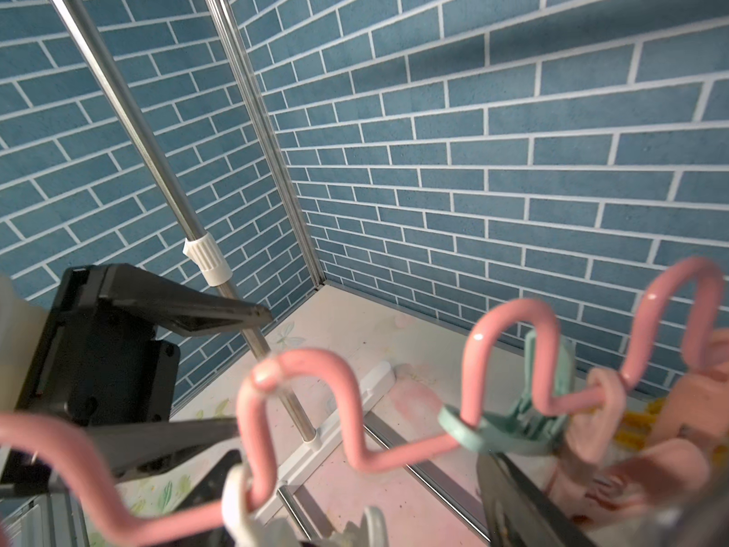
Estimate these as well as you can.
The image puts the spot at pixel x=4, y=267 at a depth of 48.6cm.
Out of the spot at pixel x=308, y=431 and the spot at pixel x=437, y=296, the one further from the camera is the spot at pixel x=437, y=296.
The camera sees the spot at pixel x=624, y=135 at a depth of 37.0cm.
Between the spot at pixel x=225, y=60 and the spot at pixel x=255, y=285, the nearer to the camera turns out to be the spot at pixel x=225, y=60.
